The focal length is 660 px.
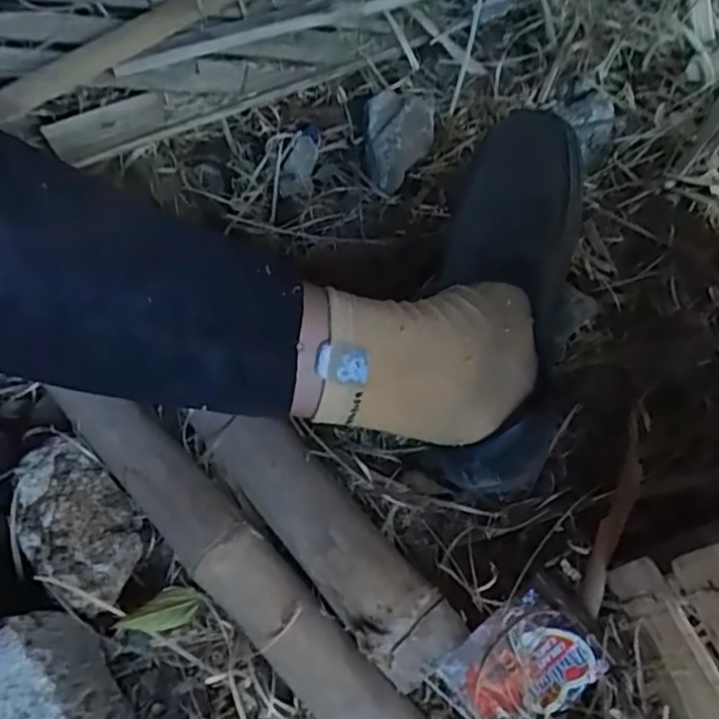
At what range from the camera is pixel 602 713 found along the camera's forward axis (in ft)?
1.230

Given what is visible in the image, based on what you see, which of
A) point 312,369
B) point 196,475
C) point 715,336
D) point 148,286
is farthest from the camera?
point 715,336

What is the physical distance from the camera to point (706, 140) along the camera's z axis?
543 millimetres

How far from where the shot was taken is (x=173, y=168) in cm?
55.3

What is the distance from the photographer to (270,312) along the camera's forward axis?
36.3 centimetres

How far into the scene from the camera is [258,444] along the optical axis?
0.427 meters

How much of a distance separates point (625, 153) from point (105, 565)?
520 millimetres

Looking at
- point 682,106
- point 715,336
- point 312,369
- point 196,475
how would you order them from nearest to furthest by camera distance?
point 312,369 < point 196,475 < point 715,336 < point 682,106

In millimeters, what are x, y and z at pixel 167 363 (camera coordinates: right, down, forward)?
(-106, 2, 361)

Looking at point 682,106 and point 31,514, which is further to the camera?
point 682,106

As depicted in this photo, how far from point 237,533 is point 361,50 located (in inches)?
17.46

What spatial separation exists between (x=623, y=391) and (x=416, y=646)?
0.239 meters

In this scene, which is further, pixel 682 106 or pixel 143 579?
pixel 682 106

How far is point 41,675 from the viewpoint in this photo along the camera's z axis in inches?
13.05

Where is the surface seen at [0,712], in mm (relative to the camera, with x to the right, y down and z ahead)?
(-175, 173, 321)

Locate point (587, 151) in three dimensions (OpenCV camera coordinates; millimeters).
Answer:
(200, -182, 576)

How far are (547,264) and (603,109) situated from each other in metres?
0.223

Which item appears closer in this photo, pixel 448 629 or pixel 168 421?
pixel 448 629

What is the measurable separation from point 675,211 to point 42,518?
523mm

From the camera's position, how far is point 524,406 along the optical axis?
0.407 meters

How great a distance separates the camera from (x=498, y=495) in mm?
467

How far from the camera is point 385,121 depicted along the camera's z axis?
0.572 m

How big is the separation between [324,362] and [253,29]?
0.332 metres
